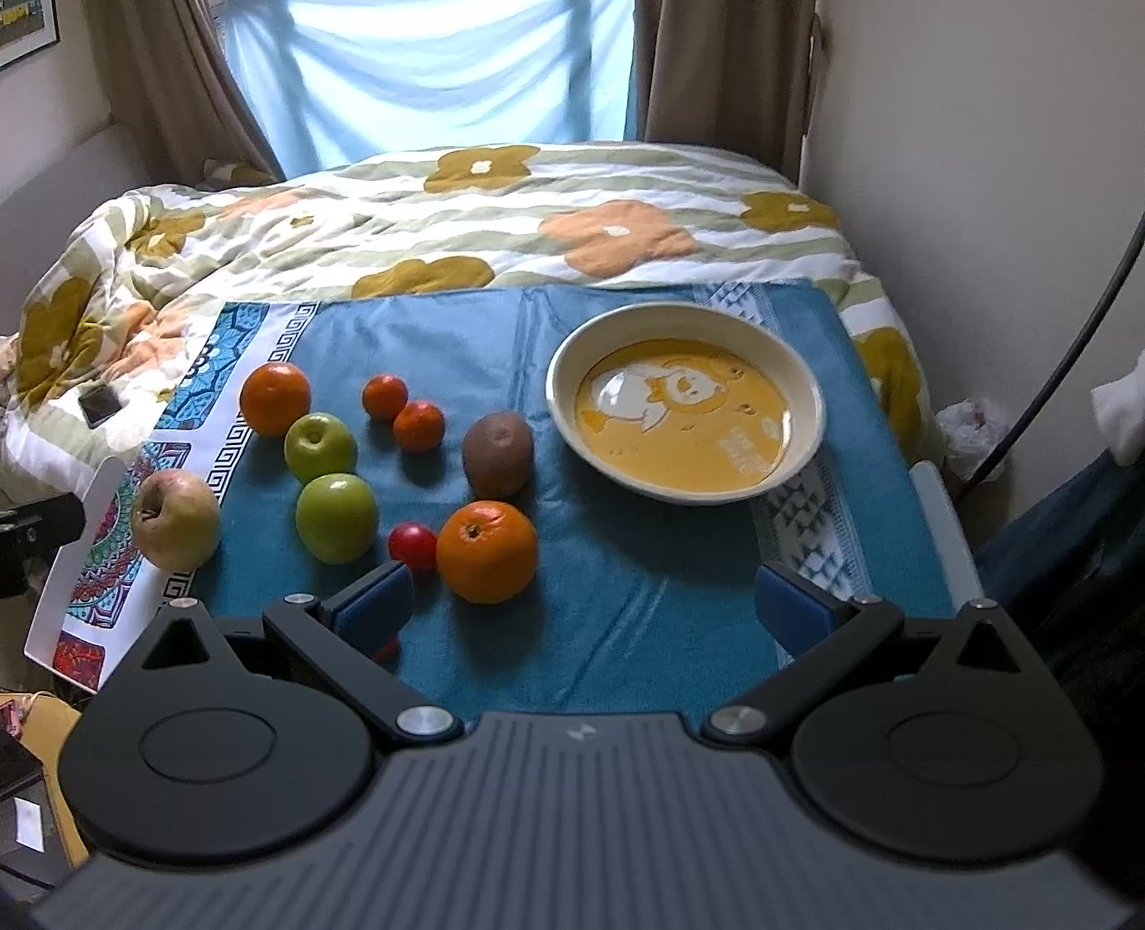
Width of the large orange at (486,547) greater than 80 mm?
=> no
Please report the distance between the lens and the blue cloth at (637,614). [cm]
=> It's 29.8 cm away.
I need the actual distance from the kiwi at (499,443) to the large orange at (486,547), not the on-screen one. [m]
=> It comes to 0.081 m.
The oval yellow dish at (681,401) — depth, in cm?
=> About 40.5 cm from the camera.
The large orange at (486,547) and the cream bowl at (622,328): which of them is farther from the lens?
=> It's the cream bowl.
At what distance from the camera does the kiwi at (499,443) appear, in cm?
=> Around 33.9 cm.
